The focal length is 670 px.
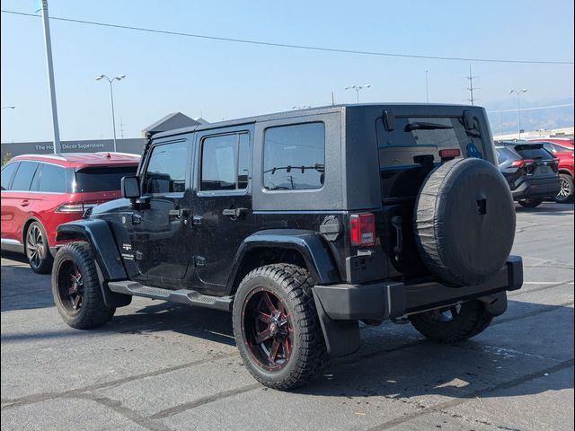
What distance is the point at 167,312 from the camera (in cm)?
736

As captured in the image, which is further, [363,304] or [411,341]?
[411,341]

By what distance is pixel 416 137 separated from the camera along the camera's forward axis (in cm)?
483

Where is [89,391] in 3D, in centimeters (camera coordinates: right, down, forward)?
(-141, 125, 473)

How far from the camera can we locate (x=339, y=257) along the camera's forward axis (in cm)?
440

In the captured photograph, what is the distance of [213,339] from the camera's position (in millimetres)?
6059

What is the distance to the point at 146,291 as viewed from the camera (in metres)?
6.01

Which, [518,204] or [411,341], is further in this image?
[518,204]

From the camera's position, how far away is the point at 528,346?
5.49 m

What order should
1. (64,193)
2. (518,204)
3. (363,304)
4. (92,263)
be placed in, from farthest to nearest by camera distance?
(518,204) → (64,193) → (92,263) → (363,304)

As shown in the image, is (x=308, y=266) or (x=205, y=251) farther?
(x=205, y=251)

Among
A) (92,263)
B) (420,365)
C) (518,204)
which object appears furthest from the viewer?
(518,204)

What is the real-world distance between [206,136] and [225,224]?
847mm

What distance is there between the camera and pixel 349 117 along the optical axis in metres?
4.45

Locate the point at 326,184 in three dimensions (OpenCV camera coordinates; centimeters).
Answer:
(26, -21, 451)

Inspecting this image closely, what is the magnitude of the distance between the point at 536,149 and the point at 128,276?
12074mm

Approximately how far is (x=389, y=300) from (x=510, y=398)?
3.39ft

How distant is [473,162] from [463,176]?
0.18 m

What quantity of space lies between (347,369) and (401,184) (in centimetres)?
153

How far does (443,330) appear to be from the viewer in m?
5.65

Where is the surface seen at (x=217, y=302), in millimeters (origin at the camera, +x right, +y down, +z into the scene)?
(-546, 679, 5219)

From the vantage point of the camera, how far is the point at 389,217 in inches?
176

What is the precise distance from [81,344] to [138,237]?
1092 mm
